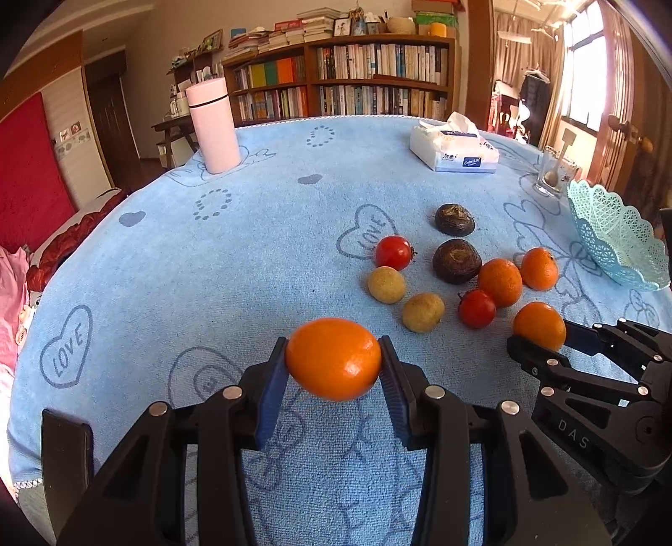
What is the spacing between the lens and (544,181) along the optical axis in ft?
1.005

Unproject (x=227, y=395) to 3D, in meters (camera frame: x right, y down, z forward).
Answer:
(-0.034, 0.038, 0.071)

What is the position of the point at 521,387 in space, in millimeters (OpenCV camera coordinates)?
(128, 75, 129)

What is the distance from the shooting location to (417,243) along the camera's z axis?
0.230m

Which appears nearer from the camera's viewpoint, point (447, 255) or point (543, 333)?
point (543, 333)

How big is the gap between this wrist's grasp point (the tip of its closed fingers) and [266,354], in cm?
5.5

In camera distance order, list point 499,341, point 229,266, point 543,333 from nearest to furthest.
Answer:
1. point 543,333
2. point 499,341
3. point 229,266

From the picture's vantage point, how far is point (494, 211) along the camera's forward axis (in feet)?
0.853

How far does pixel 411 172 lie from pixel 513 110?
3.020m

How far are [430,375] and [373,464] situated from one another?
0.065 meters

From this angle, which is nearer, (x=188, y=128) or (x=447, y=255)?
(x=447, y=255)

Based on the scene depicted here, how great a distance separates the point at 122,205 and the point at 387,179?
351 millimetres

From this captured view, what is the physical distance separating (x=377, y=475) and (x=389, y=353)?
0.073m

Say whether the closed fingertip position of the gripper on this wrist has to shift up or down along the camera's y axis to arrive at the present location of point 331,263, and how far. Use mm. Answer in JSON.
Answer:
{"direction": "up", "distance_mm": 46}

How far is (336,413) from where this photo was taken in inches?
5.19

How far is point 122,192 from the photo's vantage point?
4.204 ft

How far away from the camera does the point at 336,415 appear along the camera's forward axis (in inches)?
5.16

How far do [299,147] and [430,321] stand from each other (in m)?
0.373

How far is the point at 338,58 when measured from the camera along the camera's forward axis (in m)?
1.065

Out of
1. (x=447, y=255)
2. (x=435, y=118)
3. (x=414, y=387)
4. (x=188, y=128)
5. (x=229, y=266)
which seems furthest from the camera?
(x=188, y=128)

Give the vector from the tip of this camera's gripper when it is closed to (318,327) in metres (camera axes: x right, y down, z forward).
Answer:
(-0.006, -0.014, -0.026)

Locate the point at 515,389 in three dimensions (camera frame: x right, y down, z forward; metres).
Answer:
(0.121, 0.075, 0.129)

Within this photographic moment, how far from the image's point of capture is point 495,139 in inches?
16.24

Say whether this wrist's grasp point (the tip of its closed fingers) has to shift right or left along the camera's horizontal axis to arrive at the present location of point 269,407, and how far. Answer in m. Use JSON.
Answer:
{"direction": "left", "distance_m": 0.021}

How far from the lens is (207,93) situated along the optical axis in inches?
10.64

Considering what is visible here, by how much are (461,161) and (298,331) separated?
1.144ft

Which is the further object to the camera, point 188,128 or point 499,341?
point 188,128
